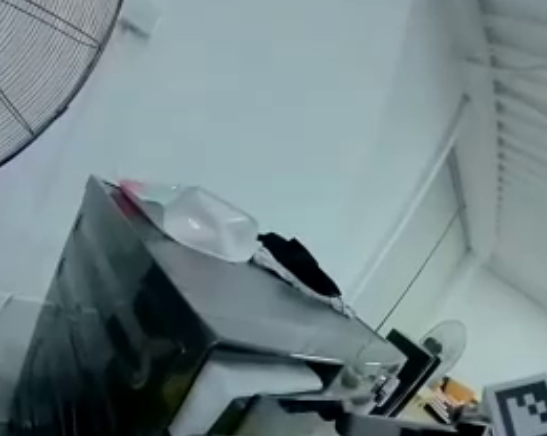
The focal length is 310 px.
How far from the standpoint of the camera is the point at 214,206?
1.511ft

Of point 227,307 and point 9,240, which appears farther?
point 9,240

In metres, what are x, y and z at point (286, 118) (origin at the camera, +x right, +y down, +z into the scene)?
(0.052, -0.373, 1.201)

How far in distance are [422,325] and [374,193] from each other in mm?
3990

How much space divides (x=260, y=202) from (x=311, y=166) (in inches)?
11.47

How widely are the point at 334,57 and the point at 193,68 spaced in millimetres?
618

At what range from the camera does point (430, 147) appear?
2156 mm

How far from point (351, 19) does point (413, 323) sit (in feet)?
14.232

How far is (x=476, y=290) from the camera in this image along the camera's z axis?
503.1 cm

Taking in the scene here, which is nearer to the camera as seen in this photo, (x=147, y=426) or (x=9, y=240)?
(x=147, y=426)

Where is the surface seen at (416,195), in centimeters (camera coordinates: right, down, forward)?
(100.7, -17.2, 224.9)

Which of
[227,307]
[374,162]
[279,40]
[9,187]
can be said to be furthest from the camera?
[374,162]

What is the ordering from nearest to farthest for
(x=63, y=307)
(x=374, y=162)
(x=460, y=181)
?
(x=63, y=307) < (x=374, y=162) < (x=460, y=181)

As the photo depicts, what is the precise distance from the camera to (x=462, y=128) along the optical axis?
2542 millimetres

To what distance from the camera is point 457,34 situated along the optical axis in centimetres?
181.6

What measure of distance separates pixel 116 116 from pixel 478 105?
261.3 centimetres

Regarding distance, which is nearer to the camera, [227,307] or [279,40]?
[227,307]

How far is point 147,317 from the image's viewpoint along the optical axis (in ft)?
0.931

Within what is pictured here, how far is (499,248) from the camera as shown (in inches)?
180.28

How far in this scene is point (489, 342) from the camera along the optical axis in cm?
468.9

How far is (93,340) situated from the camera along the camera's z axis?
13.56 inches

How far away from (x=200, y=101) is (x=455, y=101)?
2.000 meters

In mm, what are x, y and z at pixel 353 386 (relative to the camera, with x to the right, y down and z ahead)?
(119, 230, 406)
